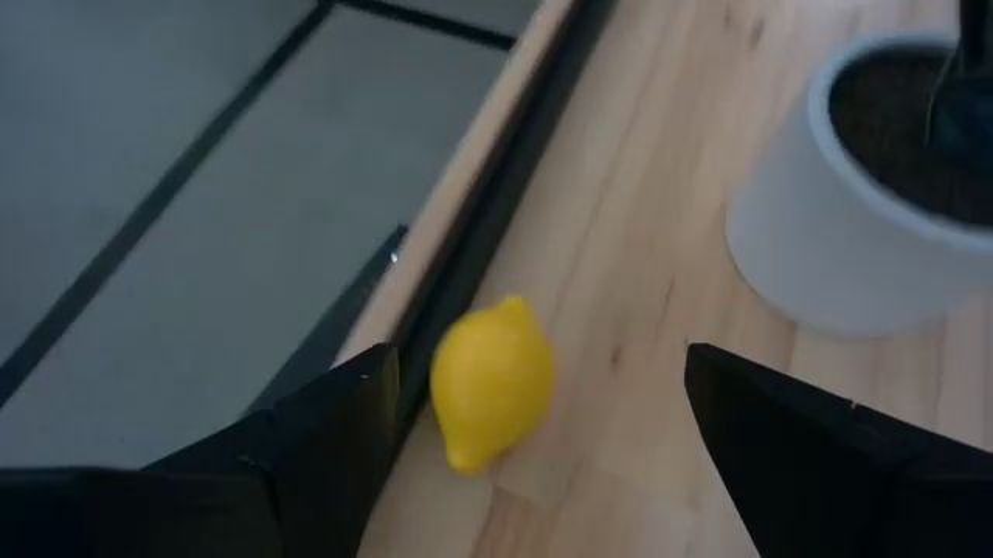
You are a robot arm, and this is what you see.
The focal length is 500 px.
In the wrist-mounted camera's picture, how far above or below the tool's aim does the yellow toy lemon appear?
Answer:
Down by 3.3 cm.
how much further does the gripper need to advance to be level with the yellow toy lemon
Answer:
Approximately 5.2 cm.
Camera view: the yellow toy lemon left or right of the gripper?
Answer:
Left.
